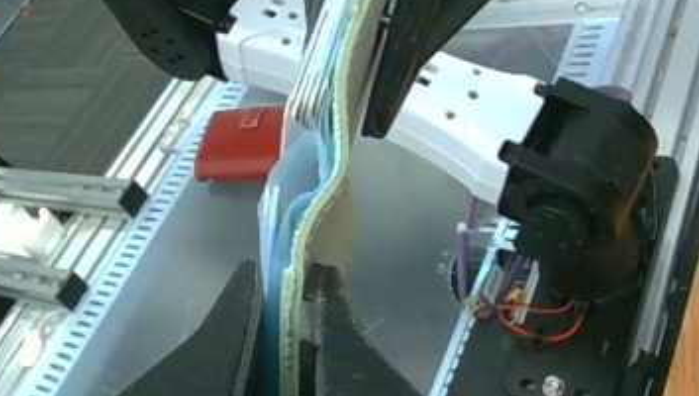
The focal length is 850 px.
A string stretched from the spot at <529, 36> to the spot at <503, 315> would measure 29.2 centimeters.
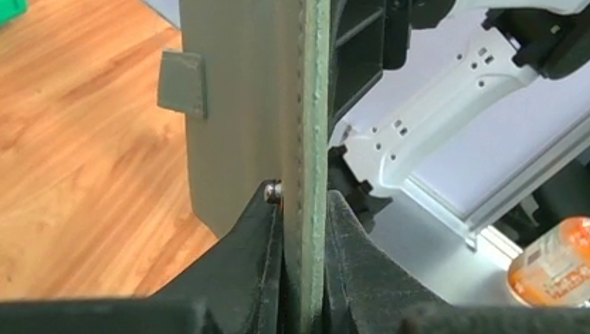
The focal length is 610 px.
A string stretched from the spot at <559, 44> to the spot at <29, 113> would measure 51.1 centimeters.
